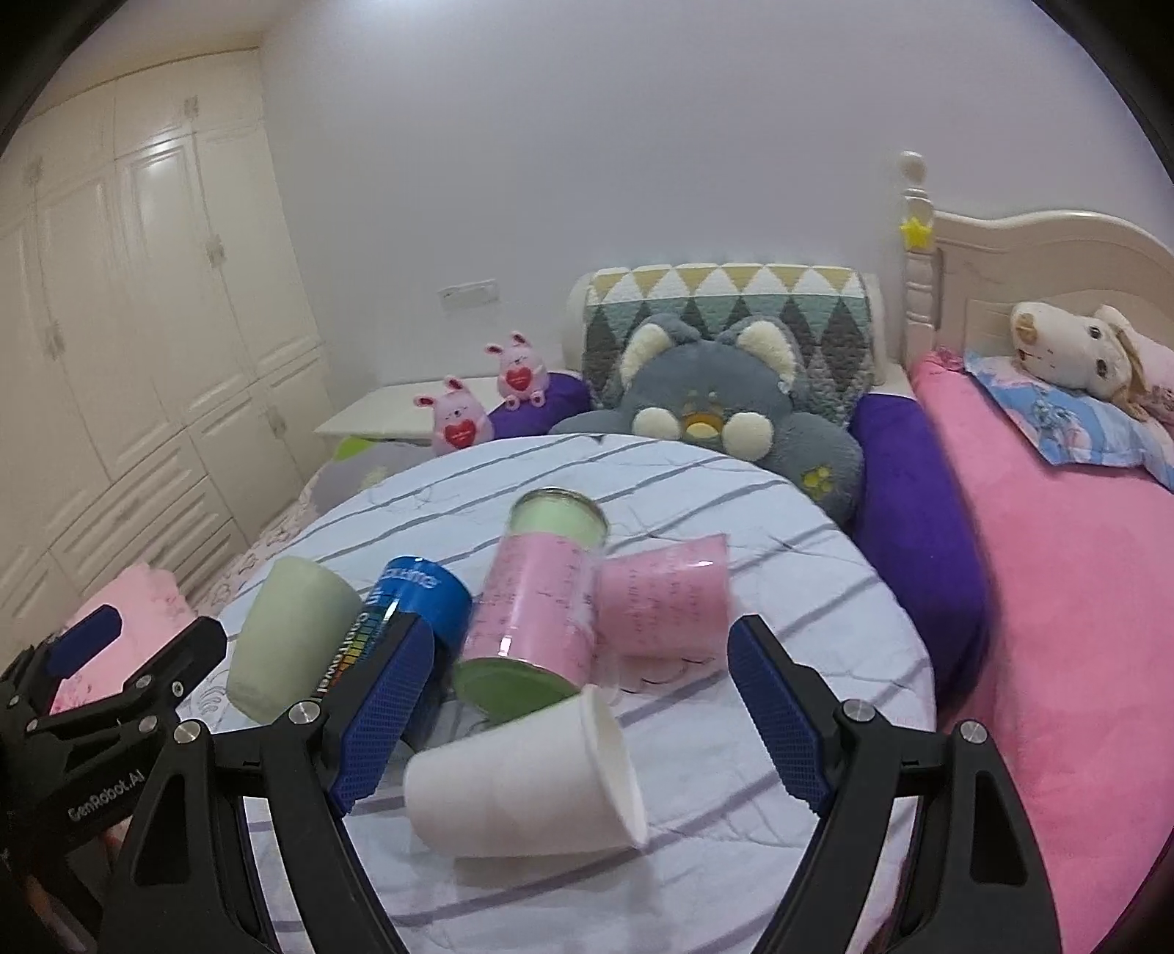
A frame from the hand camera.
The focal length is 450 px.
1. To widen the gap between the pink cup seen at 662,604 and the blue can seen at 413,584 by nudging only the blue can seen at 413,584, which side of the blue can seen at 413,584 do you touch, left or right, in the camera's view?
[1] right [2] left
1
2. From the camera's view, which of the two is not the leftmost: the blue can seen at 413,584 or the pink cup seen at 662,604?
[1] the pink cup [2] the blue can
1
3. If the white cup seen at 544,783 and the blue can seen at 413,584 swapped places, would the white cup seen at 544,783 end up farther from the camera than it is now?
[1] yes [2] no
1
